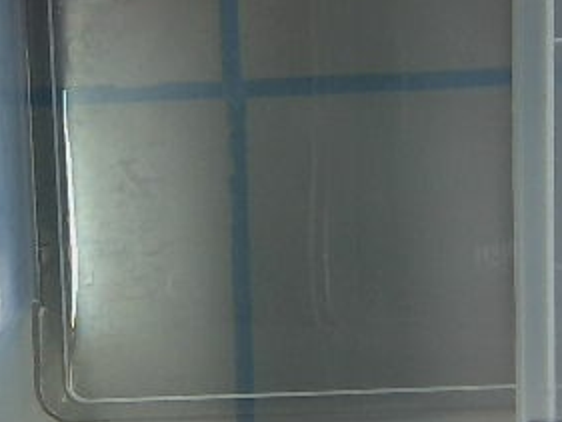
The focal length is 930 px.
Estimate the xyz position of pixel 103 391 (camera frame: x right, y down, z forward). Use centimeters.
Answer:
(-9.3, 9.4, 48.7)

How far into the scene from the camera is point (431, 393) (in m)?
0.51

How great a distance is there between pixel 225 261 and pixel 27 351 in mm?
109

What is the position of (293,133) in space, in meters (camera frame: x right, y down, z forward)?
(0.006, -0.039, 0.472)

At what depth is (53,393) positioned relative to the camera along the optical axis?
1.588ft

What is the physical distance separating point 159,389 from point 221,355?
3.7 centimetres

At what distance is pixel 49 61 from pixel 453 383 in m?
0.27

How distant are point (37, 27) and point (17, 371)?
6.61 inches

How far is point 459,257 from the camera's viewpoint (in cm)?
49.4

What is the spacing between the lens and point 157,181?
469mm

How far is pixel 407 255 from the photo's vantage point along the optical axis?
49.1cm

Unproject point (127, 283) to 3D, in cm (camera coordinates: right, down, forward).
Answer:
(-7.9, 3.7, 47.7)

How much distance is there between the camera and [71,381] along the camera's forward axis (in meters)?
0.48

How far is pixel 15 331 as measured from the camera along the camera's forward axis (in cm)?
43.8

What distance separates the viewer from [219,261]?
0.48 meters

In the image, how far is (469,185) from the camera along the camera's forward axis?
19.19 inches
